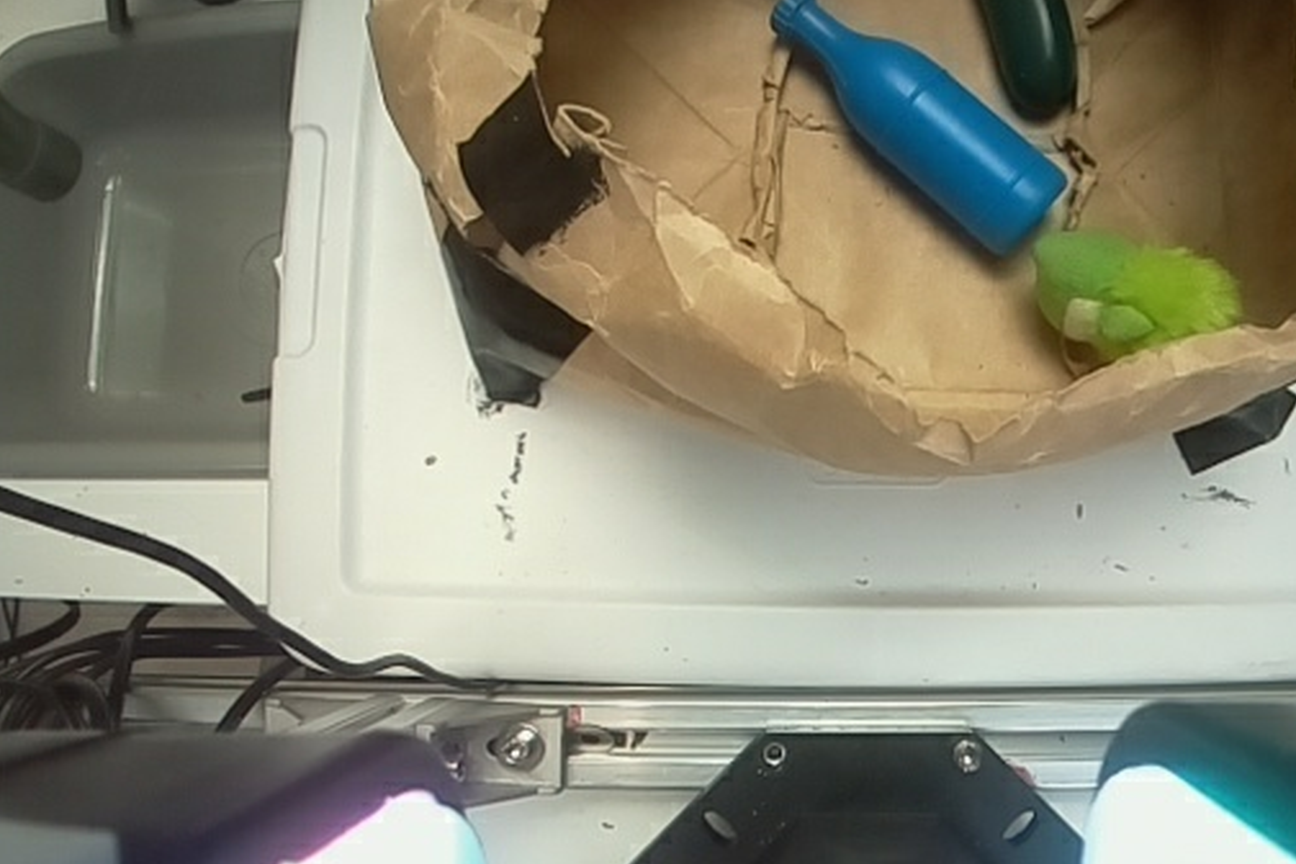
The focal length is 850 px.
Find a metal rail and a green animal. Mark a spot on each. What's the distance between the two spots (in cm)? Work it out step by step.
Metal rail: pixel (718, 713), depth ≈ 27.9 cm
Green animal: pixel (1145, 294), depth ≈ 23.5 cm
Difference across the image ≈ 17.7 cm
Depth difference = 27.9 - 23.5 = 4.4 cm
Straight-line distance = √(difference across the image² + depth difference²) = √(17.7² + 4.4²) = 18.2 cm
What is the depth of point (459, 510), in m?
0.286
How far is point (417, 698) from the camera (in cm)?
28.3
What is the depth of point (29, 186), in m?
0.239
